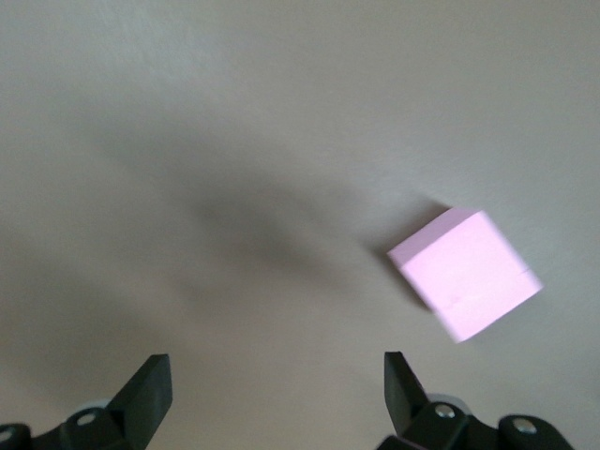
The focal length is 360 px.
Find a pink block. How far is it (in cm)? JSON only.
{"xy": [459, 262], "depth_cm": 23.3}
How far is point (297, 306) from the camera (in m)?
0.300
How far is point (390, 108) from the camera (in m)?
0.279
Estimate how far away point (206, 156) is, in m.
0.298
